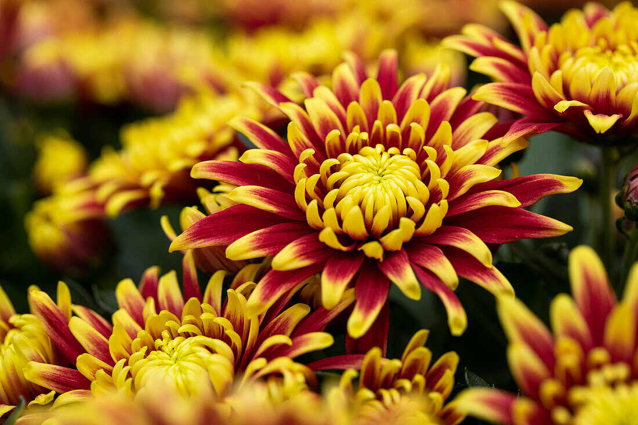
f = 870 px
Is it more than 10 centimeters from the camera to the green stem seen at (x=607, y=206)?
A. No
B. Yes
B
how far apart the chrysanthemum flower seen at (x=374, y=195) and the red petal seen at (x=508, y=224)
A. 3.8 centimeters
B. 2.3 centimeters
B
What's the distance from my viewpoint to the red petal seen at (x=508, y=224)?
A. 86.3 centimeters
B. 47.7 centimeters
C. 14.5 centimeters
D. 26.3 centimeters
C
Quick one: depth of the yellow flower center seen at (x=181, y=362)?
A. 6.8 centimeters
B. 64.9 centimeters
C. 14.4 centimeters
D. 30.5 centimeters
C
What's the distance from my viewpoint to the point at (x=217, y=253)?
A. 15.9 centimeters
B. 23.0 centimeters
A
